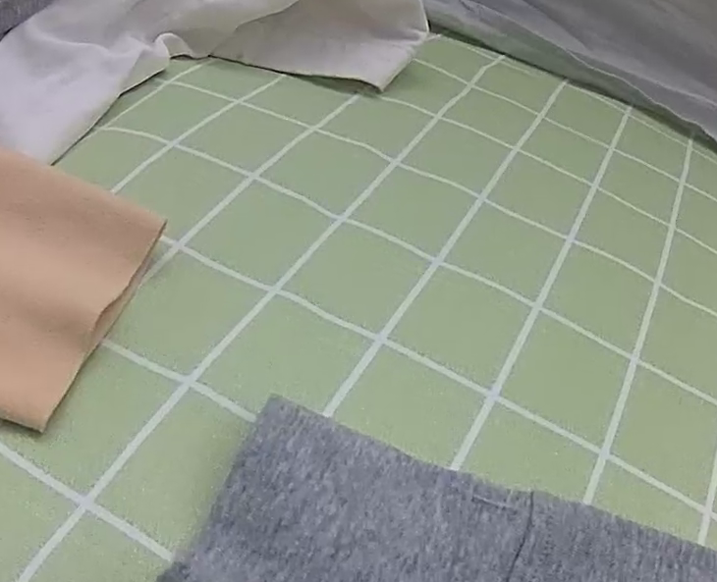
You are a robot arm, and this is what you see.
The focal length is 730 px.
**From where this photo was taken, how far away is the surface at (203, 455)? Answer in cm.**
18.6 cm

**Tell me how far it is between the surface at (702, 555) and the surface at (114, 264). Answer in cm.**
19.2 cm

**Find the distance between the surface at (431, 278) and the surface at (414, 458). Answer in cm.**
8.6 cm

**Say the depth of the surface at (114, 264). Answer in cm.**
22.0 cm

